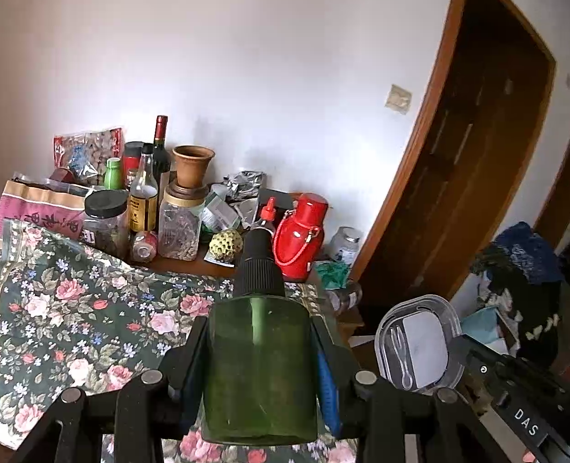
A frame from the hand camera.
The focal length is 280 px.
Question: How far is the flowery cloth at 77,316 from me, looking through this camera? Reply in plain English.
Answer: Looking through the camera, the flowery cloth at 77,316 is about 37.6 cm away.

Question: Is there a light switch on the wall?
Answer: Yes, there is a switch plate on the wall beside the door frame.

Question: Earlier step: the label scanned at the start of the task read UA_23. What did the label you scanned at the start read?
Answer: It read UA_23.

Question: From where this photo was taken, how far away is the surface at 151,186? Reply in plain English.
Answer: The z-distance from the camera to the surface at 151,186 is 58.5 cm.

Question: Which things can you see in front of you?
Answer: I can see a floral cloth, several bottles and jars, a brown pot, a red container with a chain, a clear round container, a wall switch and a wooden door.

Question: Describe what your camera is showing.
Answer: My black gripper is at a dark green bottle-like object in front of a floral-covered surface, with bottles, jars and other items along a white wall and a wooden door on the right.

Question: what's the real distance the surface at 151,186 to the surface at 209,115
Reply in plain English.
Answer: The vector from the surface at 151,186 to the surface at 209,115 has a length of 28.6 cm.

